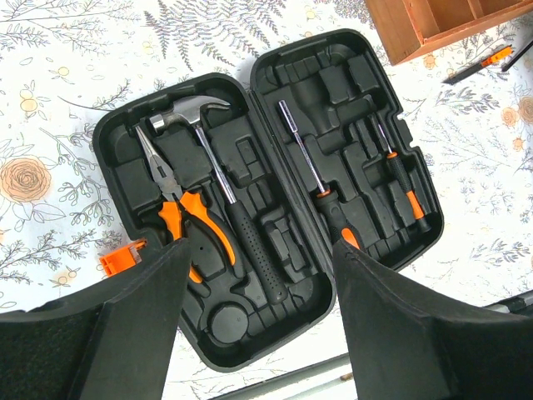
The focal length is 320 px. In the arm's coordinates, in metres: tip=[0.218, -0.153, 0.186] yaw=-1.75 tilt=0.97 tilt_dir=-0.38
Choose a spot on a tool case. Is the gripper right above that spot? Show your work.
Tool case: pixel (328, 75)
Spot straight below the gripper: (217, 236)
Gap right in the picture ≈ 0.113 m
Gap up in the picture ≈ 0.164 m
Picture right, in the arm's axes = (cos(yaw), sin(yaw)) = (cos(-1.75), sin(-1.75)) = (-0.178, -0.984)
Picture up, in the arm's axes = (-sin(yaw), cos(yaw)) = (0.984, -0.178)
Move = gap right × picture right + gap up × picture up = 0.113 × (-0.178, -0.984) + 0.164 × (0.984, -0.178) = (0.141, -0.140) m
Target = tip + move = (0.218, -0.153) + (0.141, -0.140) = (0.359, -0.293) m
Length of the move = √(0.141² + (-0.140)²) = 0.199 m
Lined up (within 0.02 m)? 0.199 ≥ 0.02, so no
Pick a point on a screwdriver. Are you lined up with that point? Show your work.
Screwdriver: pixel (326, 202)
Spot straight below the gripper: (217, 236)
Gap right in the picture ≈ 0.107 m
Gap up in the picture ≈ 0.033 m
Picture right, in the arm's axes = (cos(yaw), sin(yaw)) = (cos(-1.75), sin(-1.75)) = (-0.178, -0.984)
Picture up, in the arm's axes = (-sin(yaw), cos(yaw)) = (0.984, -0.178)
Move = gap right × picture right + gap up × picture up = 0.107 × (-0.178, -0.984) + 0.033 × (0.984, -0.178) = (0.013, -0.111) m
Target = tip + move = (0.218, -0.153) + (0.013, -0.111) = (0.231, -0.264) m
Length of the move = √(0.013² + (-0.111)²) = 0.112 m
Lined up (within 0.02 m)? 0.112 ≥ 0.02, so no
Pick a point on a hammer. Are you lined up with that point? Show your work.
Hammer: pixel (186, 112)
Spot straight below the gripper: (217, 236)
Gap right in the picture ≈ -0.029 m
Gap up in the picture ≈ 0.111 m
Picture right, in the arm's axes = (cos(yaw), sin(yaw)) = (cos(-1.75), sin(-1.75)) = (-0.178, -0.984)
Picture up, in the arm's axes = (-sin(yaw), cos(yaw)) = (0.984, -0.178)
Move = gap right × picture right + gap up × picture up = -0.029 × (-0.178, -0.984) + 0.111 × (0.984, -0.178) = (0.114, 0.009) m
Target = tip + move = (0.218, -0.153) + (0.114, 0.009) = (0.332, -0.144) m
Length of the move = √(0.114² + 0.009²) = 0.114 m
Lined up (within 0.02 m)? 0.114 ≥ 0.02, so no
